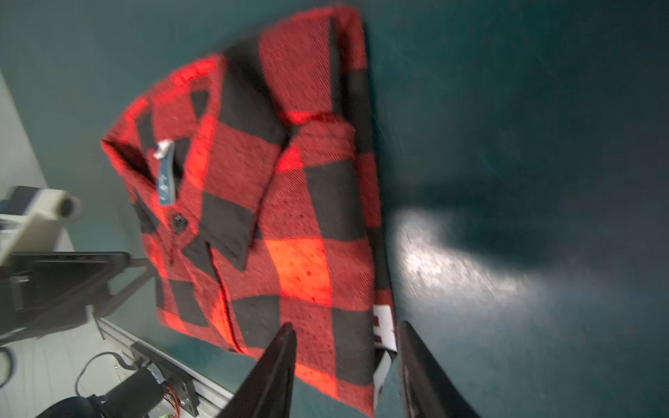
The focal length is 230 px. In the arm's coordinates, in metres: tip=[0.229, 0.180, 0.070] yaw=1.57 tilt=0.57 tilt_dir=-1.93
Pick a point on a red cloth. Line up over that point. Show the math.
Red cloth: pixel (263, 247)
Where the gripper would land: (371, 287)
Gap right in the image ≈ -0.067 m
Gap up in the image ≈ 0.010 m
Image right, in the arm's axes = (cos(yaw), sin(yaw)) = (cos(1.57), sin(1.57)) = (0.001, 1.000)
Image up, in the arm's axes = (-sin(yaw), cos(yaw)) = (-1.000, 0.001)
Move = gap right * image right + gap up * image up = -0.067 * (0.001, 1.000) + 0.010 * (-1.000, 0.001) = (-0.010, -0.067) m
Target = tip + move = (0.229, 0.180) + (-0.010, -0.067) = (0.219, 0.113) m
Length of the move = sqrt((-0.010)^2 + (-0.067)^2) = 0.068 m
Lined up already (within 0.02 m)? 0.068 >= 0.02, so no
